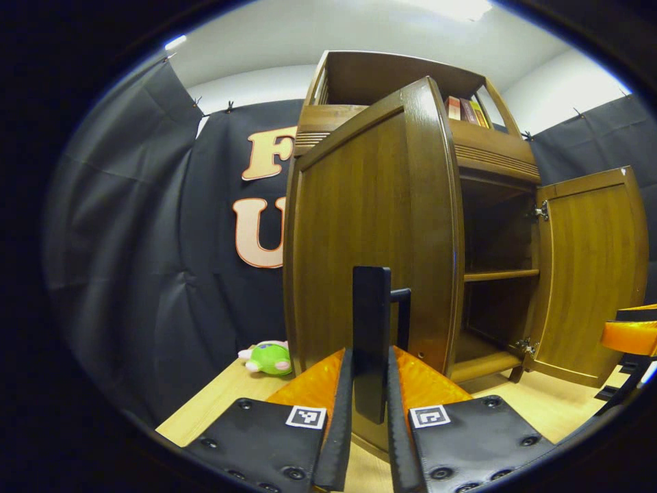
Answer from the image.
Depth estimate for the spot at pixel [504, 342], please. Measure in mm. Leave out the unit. 409
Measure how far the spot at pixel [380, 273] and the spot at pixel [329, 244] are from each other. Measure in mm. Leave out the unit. 170
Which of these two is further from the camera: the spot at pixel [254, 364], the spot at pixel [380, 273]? spot at pixel [254, 364]
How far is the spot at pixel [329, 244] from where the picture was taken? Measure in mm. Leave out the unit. 280
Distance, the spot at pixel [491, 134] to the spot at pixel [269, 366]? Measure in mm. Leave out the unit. 901
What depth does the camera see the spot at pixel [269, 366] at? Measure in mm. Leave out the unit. 529
